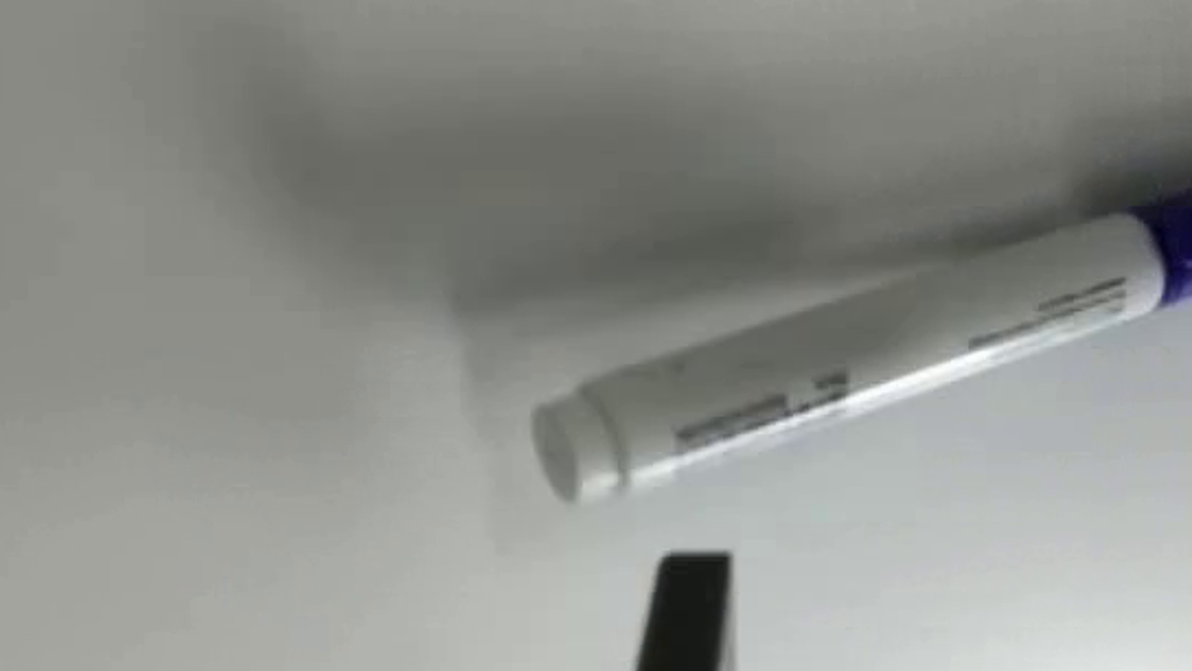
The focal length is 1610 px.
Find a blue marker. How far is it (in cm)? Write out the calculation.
Pixel: (708, 404)
Opposite edges: (928, 272), (963, 376)
Span in the image = sqrt((963 - 928)**2 + (376 - 272)**2) = 110 px
Actual span ~ 1.5 cm
Depth = focal length * actual span / span in the image = 1610 * 1.5 / 110 = 22.0 cm
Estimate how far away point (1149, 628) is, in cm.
28.3
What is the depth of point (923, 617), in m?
0.253
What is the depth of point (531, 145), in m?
0.188
